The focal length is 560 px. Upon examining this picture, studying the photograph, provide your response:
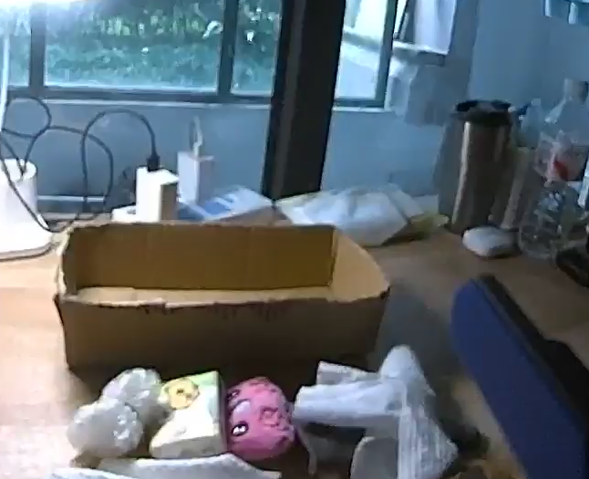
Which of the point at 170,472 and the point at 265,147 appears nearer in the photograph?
the point at 170,472

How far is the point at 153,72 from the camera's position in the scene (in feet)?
2.46

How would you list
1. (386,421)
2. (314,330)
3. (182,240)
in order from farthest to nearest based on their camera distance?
1. (182,240)
2. (314,330)
3. (386,421)

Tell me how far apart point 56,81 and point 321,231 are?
43.3cm

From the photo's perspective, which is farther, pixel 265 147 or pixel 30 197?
pixel 265 147

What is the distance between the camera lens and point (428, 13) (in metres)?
2.36

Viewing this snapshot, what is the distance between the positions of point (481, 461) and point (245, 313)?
0.20 metres

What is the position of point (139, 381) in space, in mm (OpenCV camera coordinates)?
(-98, 96, 351)

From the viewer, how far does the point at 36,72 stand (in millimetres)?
684

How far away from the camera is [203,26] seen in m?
0.75

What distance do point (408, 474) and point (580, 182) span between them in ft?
1.55

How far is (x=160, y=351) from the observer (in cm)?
41.9

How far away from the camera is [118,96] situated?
29.31 inches

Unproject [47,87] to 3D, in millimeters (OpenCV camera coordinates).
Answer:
(-341, -204, 698)

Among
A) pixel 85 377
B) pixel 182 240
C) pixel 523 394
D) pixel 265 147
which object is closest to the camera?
pixel 523 394

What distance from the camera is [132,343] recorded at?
0.41 meters

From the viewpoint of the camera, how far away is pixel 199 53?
2.499ft

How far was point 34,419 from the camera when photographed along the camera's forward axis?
0.35 metres

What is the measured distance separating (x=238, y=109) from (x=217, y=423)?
0.58 m

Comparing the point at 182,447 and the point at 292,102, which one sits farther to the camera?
the point at 292,102

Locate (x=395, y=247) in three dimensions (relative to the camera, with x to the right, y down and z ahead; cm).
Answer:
(12.4, 1.3, 68.5)

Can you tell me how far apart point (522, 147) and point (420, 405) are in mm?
472

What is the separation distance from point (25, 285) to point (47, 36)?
0.37 m
